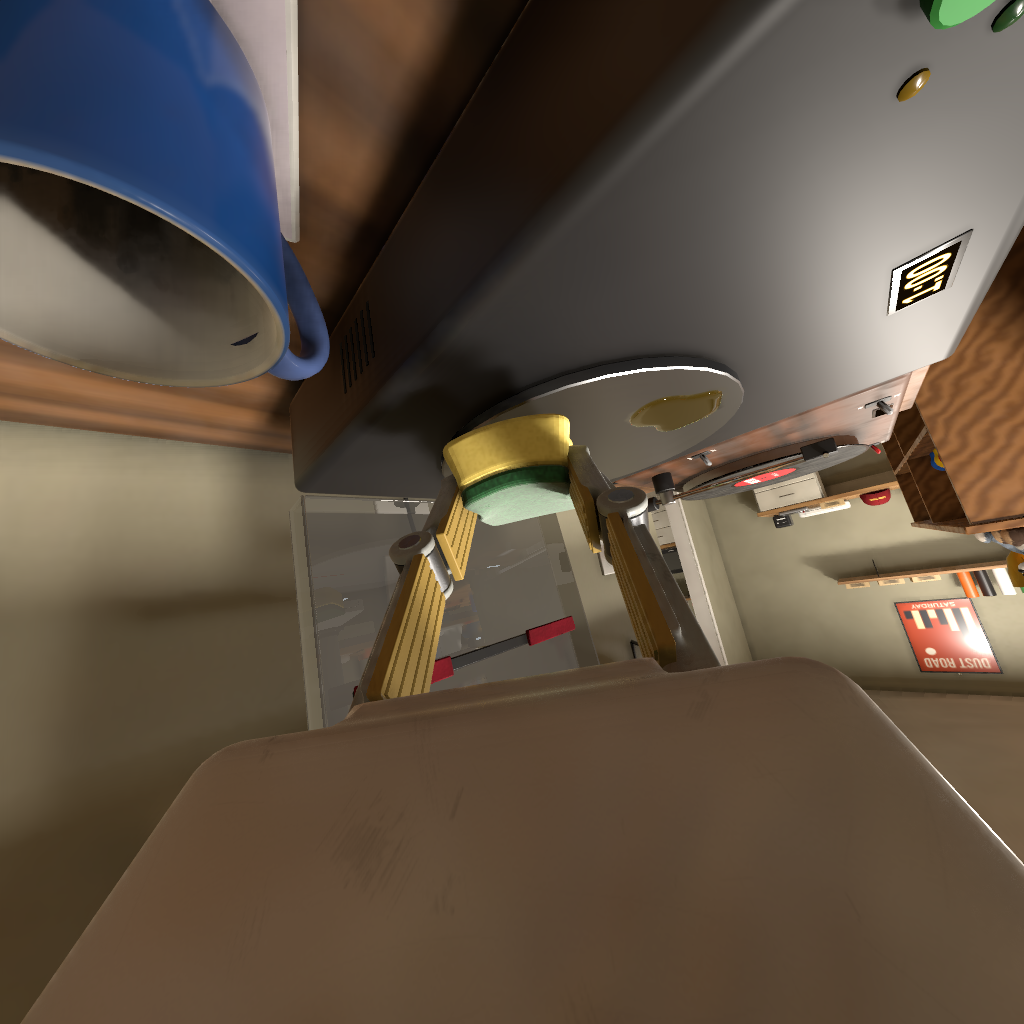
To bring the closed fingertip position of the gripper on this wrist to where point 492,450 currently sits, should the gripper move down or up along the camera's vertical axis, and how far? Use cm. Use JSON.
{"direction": "up", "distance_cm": 2.1}

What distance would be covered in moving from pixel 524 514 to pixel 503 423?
7.9cm

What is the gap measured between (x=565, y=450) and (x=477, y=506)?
0.159 feet

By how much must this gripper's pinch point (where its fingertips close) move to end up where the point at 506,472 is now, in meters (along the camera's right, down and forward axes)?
(-0.005, -0.010, -0.012)

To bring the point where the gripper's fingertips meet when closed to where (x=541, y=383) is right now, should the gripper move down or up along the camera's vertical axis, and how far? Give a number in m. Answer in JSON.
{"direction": "up", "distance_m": 0.064}

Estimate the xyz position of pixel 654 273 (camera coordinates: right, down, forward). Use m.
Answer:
(0.056, -0.093, 0.140)

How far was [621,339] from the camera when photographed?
6.99 inches

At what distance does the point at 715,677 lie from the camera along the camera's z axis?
47 mm

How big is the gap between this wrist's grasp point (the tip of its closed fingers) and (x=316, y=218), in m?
0.175

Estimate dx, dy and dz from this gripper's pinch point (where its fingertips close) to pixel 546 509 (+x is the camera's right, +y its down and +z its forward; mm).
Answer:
(19, 6, 54)

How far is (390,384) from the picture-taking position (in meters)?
0.185

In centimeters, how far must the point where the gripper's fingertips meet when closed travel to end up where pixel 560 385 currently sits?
6.9

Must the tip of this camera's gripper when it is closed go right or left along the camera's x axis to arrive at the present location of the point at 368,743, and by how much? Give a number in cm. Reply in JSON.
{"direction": "left", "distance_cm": 2.3}

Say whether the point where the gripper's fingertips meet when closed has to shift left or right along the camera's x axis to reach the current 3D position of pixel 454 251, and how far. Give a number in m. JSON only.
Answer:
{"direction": "left", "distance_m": 0.026}

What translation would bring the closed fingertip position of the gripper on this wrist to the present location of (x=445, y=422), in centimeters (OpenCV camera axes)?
(-4.5, -4.9, 5.5)

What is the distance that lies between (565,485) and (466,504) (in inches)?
1.79

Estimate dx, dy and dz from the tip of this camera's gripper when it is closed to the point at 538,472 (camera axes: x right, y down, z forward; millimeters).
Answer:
(9, -10, -16)

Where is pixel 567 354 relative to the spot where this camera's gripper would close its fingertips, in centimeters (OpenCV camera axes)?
(2.5, -7.2, 0.9)

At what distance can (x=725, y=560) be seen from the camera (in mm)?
3932

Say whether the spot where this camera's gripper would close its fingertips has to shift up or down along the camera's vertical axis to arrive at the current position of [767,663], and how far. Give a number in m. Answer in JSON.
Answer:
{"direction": "down", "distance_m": 0.027}
